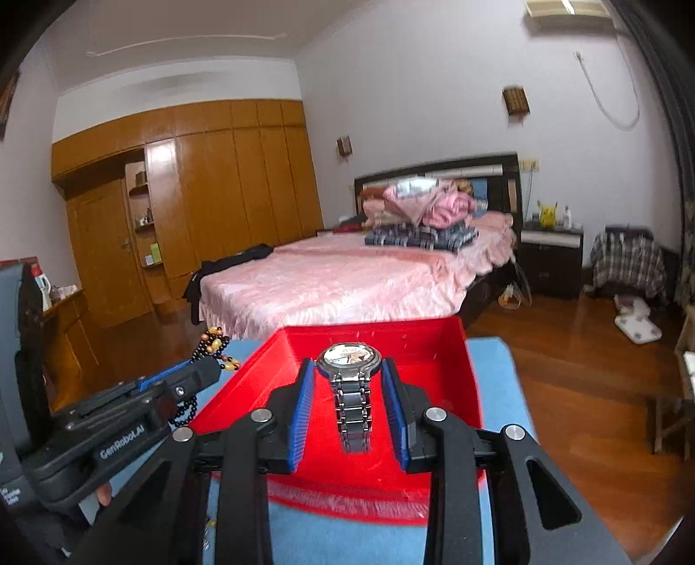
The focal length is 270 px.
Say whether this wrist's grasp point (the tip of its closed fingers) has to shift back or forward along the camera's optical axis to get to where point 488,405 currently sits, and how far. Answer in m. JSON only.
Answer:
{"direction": "forward", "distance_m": 0.117}

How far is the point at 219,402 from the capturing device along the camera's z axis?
0.238 metres

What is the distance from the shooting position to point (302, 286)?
0.968 metres

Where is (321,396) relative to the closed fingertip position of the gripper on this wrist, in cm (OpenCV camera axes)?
(-3.4, 8.7, 18.5)

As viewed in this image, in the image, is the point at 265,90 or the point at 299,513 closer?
the point at 299,513

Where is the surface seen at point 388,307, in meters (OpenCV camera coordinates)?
(0.140, 0.038, 0.909)

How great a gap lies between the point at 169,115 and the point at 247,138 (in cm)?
112.6

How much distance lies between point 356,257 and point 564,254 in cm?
137.2

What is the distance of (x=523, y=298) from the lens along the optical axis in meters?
1.533

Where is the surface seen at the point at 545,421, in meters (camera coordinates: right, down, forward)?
(0.681, 0.430, 0.653)

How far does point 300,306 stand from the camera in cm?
78.1

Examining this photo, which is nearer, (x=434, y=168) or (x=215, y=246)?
(x=434, y=168)

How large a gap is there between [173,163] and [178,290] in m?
1.513

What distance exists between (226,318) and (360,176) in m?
2.525

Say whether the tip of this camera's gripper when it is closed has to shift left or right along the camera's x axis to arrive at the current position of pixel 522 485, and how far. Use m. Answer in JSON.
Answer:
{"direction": "right", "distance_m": 0.041}

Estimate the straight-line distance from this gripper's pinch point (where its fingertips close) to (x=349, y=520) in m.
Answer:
0.143

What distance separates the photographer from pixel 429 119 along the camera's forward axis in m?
2.043

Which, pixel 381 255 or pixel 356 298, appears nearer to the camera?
pixel 356 298

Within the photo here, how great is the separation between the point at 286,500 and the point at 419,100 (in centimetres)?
287.7

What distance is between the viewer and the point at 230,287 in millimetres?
1139

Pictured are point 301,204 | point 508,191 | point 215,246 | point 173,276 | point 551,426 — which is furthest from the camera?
point 301,204

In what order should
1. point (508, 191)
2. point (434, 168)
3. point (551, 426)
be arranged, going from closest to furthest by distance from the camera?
1. point (551, 426)
2. point (508, 191)
3. point (434, 168)

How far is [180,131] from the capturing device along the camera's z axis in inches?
88.80

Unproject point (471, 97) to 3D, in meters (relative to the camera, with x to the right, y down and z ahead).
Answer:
(1.071, -1.721, 1.642)

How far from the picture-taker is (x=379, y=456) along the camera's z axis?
214 mm

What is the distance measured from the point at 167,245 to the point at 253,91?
2369mm

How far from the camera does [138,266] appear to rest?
256.7 cm
